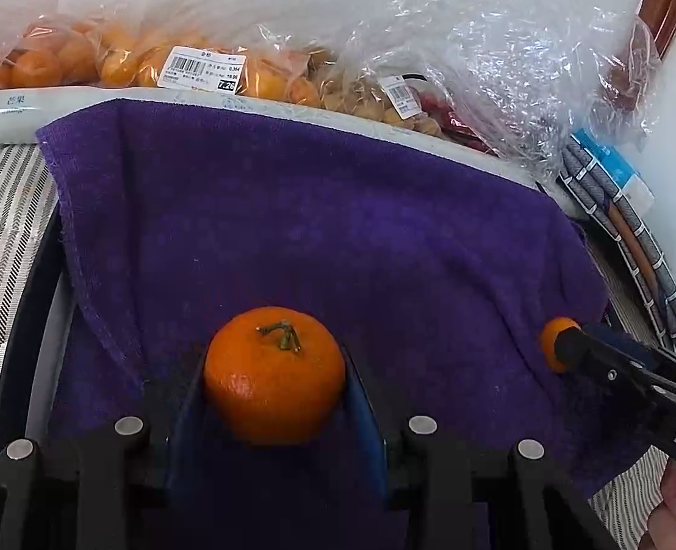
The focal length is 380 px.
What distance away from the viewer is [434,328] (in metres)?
0.182

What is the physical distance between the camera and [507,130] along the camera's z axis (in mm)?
289

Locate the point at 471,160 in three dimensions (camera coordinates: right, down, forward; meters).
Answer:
(0.101, -0.081, 0.256)

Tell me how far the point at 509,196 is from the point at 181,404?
0.845 ft

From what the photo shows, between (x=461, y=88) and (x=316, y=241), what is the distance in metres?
0.205

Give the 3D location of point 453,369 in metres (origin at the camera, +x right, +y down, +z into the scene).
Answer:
(0.057, 0.045, 0.172)

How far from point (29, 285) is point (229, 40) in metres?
0.230

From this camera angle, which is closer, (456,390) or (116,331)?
(116,331)

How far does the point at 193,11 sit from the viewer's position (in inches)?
8.72

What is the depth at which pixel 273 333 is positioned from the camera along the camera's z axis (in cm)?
10.0

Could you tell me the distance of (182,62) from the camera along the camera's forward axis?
0.700 ft

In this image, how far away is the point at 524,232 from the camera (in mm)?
256

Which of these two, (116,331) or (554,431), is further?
(554,431)

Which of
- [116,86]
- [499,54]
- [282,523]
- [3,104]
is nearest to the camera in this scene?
[282,523]

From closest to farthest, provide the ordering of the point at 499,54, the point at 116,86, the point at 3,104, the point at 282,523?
the point at 282,523
the point at 3,104
the point at 116,86
the point at 499,54

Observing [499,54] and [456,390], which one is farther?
[499,54]

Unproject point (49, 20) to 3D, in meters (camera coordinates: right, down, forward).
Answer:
(-0.218, -0.203, 0.176)

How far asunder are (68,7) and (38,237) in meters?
0.225

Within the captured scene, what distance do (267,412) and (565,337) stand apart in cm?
17.1

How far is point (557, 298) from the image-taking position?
9.41 inches

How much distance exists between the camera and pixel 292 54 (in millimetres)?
252

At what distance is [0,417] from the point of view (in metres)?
0.064

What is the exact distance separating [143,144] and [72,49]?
14.8 cm
